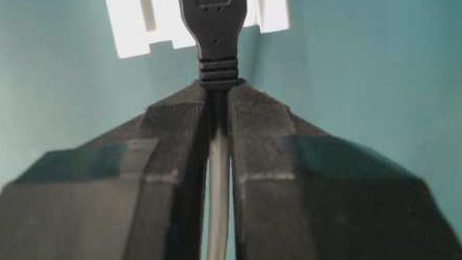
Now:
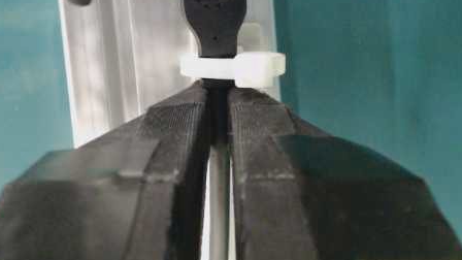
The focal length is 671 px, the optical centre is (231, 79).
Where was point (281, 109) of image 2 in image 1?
on the gripper
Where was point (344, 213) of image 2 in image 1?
on the gripper
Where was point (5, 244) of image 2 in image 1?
on the gripper
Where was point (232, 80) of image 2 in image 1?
moved
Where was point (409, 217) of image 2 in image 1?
on the gripper
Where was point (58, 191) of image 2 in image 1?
on the gripper
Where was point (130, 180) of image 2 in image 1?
on the gripper
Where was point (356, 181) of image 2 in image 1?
on the gripper
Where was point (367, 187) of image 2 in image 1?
on the gripper
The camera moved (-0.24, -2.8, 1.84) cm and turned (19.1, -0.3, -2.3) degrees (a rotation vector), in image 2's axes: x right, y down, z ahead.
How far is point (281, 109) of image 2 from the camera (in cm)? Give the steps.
In image 1: it moves with the camera, so can't triangulate
Depth by eye ≈ 12.6 cm
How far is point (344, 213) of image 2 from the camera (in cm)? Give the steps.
In image 1: it moves with the camera, so can't triangulate
Depth by eye ≈ 8.0 cm
